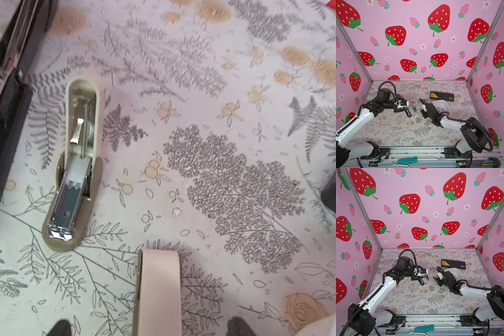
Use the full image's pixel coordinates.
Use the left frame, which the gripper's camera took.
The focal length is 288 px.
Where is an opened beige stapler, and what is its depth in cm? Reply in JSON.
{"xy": [75, 171], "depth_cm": 20.0}
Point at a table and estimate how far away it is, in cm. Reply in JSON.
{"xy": [233, 78], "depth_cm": 29.2}
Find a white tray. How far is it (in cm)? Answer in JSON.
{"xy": [335, 322], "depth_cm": 12.8}
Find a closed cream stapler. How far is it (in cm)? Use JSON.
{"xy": [157, 314], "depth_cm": 15.2}
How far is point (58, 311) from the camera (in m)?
0.180
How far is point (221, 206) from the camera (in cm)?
22.3
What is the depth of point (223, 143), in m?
0.252
